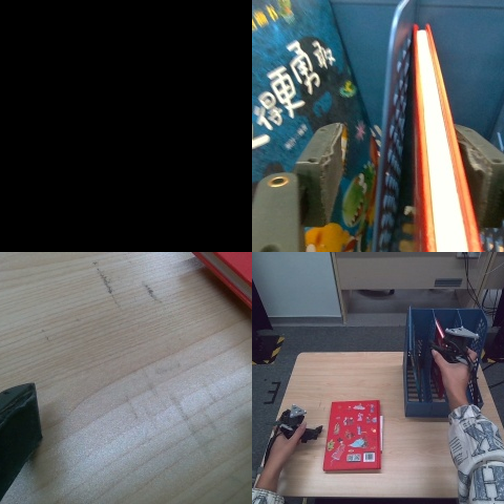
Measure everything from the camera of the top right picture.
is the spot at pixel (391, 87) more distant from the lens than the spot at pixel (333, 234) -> No.
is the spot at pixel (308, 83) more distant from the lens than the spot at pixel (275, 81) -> Yes.
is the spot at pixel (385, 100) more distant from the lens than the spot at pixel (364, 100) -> No.
